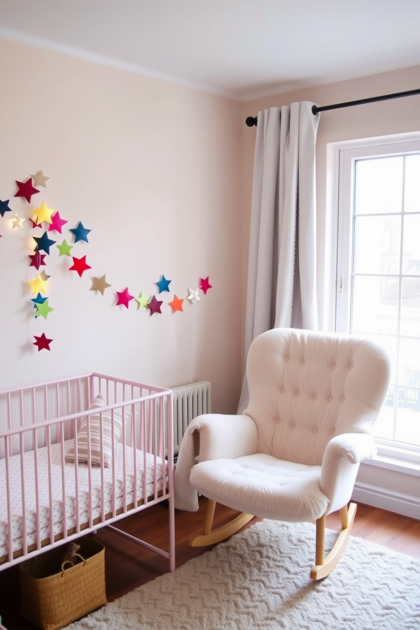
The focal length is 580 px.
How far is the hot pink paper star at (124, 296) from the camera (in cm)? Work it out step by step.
Edge pixels: (127, 287), (127, 308)
Physical span ≈ 11.3 cm
Span in pixels = 308 - 287 = 21 px
Depth = focal length * physical span / span in pixels = 580 * 11.3 / 21 = 312.1 cm
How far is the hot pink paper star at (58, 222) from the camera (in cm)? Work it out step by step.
Edge pixels: (56, 211), (51, 231)
Physical span ≈ 9.5 cm
Span in pixels = sqrt((56 - 51)^2 + (231 - 211)^2) = 21 px
Depth = focal length * physical span / span in pixels = 580 * 9.5 / 21 = 262.4 cm
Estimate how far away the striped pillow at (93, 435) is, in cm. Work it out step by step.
Edge pixels: (102, 395), (66, 462)
Physical span ≈ 31.3 cm
Span in pixels = sqrt((102 - 66)^2 + (462 - 395)^2) = 76 px
Depth = focal length * physical span / span in pixels = 580 * 31.3 / 76 = 238.9 cm
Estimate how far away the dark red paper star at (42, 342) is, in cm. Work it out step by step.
Edge pixels: (33, 342), (51, 342)
Physical span ≈ 8.1 cm
Span in pixels = 51 - 33 = 18 px
Depth = focal length * physical span / span in pixels = 580 * 8.1 / 18 = 261.0 cm
